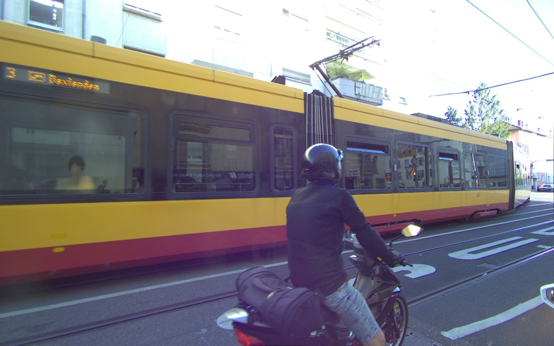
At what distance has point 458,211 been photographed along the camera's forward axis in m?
9.52

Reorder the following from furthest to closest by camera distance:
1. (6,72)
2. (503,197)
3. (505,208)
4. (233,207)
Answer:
(505,208) → (503,197) → (233,207) → (6,72)

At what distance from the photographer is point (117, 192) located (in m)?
3.84

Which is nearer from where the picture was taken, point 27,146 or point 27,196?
point 27,196

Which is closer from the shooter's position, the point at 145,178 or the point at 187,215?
the point at 145,178

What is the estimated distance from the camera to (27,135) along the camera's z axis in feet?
17.1

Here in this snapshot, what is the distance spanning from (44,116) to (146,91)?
2639mm

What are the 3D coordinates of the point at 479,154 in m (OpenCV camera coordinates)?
(7.50, -0.72, 10.65)

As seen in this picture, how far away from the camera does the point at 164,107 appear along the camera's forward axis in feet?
13.8

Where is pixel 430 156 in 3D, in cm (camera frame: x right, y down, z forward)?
(461, -55, 867)

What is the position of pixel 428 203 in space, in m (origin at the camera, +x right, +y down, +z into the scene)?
(4.42, 0.81, 8.38)

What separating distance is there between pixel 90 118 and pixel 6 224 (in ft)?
9.30

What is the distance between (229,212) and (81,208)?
6.71 feet

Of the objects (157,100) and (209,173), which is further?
(209,173)

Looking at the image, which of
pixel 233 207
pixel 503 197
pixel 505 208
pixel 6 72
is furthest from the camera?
pixel 505 208

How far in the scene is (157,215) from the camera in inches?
162

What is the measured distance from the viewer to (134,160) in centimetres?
399

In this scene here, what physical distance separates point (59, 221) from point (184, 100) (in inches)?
89.8

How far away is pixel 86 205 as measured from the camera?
3.66 meters

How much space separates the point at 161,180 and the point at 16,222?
1844mm

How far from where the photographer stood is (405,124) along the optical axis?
7.80m

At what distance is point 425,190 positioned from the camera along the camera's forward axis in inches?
324

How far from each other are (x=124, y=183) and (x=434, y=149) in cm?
841
